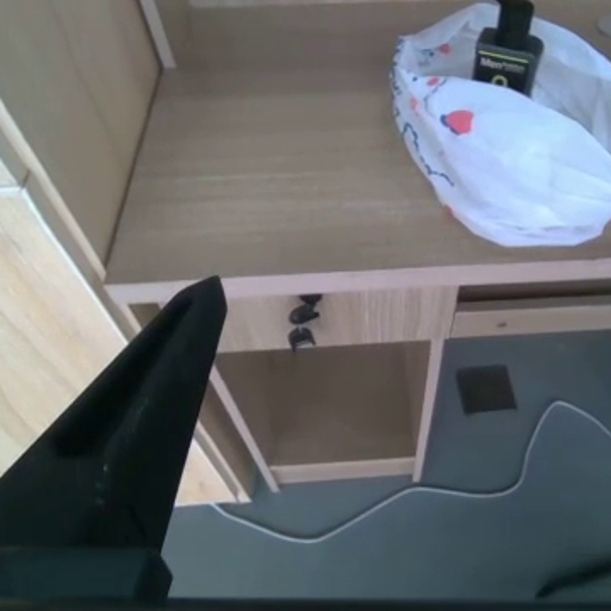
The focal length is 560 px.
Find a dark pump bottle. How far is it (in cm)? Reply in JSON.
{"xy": [508, 48], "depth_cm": 50.7}
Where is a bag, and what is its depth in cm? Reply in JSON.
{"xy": [542, 167], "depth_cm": 44.1}
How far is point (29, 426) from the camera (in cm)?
66.4
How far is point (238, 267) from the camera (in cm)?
47.7
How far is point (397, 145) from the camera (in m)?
0.569
